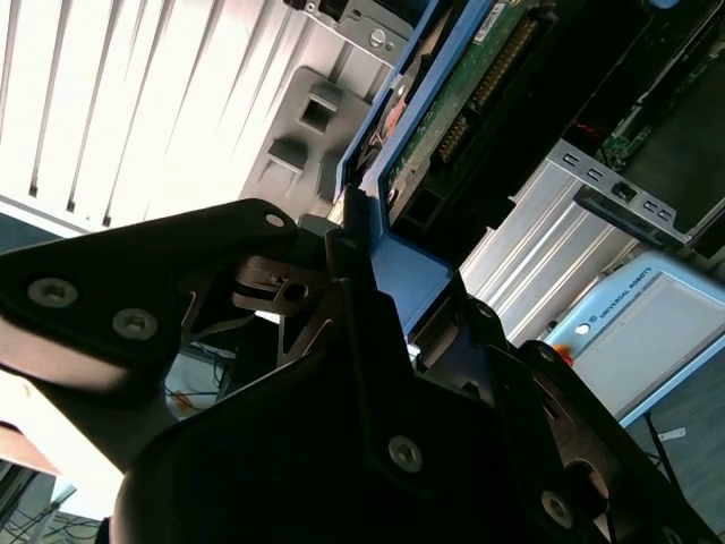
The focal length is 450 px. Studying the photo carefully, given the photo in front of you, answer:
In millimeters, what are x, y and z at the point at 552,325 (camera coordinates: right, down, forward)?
(242, 72, 567)

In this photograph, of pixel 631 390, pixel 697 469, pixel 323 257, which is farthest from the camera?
pixel 697 469

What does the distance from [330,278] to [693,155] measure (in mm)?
421

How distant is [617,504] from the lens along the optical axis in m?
0.092

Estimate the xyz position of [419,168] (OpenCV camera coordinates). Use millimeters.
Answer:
(17, -30, 134)

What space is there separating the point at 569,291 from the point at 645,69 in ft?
0.921

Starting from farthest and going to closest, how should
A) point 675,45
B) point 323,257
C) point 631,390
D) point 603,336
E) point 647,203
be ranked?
point 631,390 → point 603,336 → point 675,45 → point 647,203 → point 323,257

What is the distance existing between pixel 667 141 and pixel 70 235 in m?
0.644

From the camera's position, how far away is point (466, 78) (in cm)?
12.9

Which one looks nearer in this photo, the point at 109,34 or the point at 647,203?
the point at 647,203

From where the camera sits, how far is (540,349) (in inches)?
4.81

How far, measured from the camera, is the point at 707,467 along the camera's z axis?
207.3 centimetres

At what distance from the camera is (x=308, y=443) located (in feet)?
0.218

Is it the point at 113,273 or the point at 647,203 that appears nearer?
the point at 113,273

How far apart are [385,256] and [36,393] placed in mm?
89

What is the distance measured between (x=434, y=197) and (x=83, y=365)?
9.5 cm

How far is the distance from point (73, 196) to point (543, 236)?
0.539 meters

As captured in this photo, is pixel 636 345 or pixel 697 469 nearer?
pixel 636 345

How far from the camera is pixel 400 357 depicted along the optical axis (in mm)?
84

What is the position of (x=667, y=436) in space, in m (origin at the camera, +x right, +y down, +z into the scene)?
(1.347, 0.736, 1.949)

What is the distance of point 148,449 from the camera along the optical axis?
0.190 ft

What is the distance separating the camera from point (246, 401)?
0.224 ft

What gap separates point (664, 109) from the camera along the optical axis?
1.423 ft
